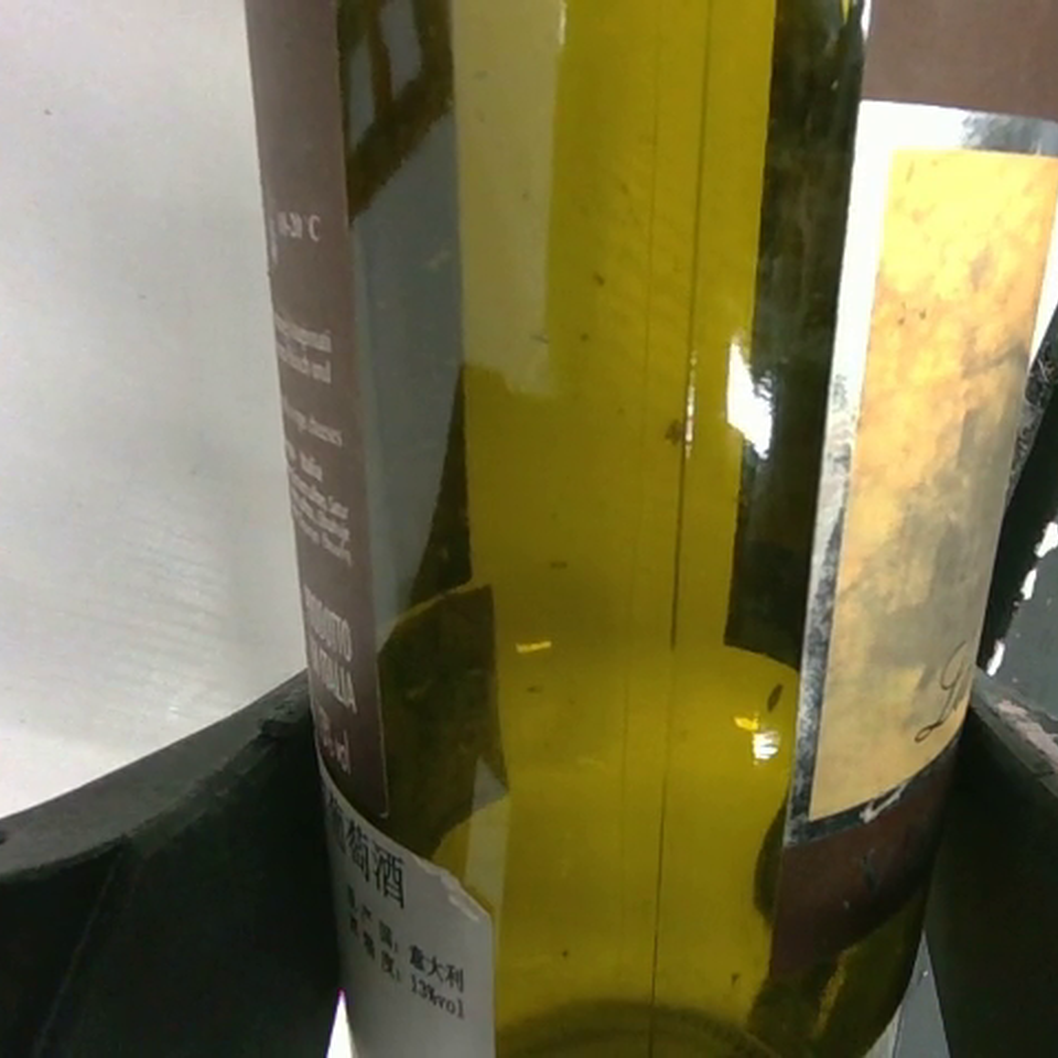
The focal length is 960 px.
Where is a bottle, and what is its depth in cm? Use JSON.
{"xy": [660, 221], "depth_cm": 6.7}
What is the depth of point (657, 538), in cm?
7.5
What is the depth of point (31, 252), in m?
0.169
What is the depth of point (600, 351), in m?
0.071
